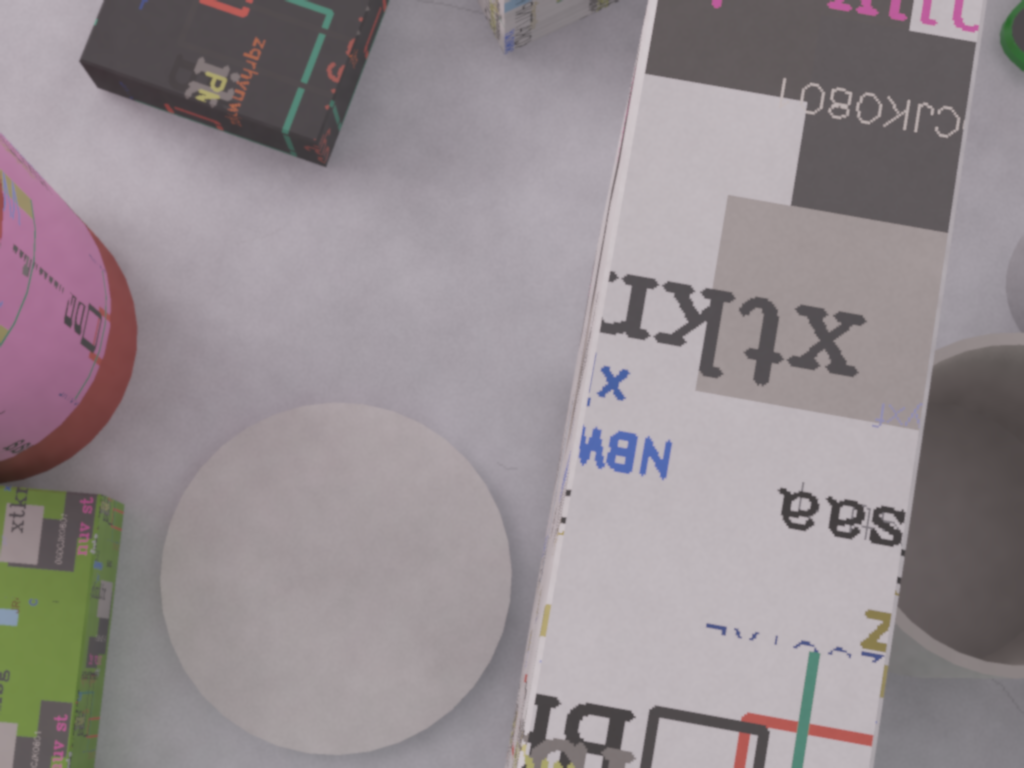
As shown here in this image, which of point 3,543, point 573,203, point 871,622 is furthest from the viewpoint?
point 573,203

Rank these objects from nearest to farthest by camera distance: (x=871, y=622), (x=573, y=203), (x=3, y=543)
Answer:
(x=871, y=622) < (x=3, y=543) < (x=573, y=203)

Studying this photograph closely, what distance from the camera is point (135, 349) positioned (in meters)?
0.574

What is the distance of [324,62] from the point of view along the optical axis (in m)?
0.561

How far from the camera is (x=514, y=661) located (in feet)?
1.844

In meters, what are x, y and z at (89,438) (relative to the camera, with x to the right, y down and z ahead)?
(-0.125, 0.016, 0.567)

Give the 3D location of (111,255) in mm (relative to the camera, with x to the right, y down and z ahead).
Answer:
(-119, -38, 573)

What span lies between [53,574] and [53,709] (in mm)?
37

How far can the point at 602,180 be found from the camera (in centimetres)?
58.4

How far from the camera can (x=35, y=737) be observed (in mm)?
525

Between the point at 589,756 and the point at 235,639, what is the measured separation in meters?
0.283

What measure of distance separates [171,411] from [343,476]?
0.056 m

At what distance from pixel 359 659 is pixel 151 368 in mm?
107

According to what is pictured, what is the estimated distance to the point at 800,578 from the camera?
0.972 feet

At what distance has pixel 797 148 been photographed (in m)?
0.306

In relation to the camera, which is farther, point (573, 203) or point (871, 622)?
point (573, 203)

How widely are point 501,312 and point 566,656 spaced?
0.953ft

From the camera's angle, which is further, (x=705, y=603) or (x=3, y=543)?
(x=3, y=543)

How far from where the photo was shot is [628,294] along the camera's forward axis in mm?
303

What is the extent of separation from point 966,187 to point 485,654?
203 millimetres

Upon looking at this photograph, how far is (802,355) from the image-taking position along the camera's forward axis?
11.87 inches

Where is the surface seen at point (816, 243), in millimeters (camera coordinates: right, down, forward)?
(48, -22, 304)
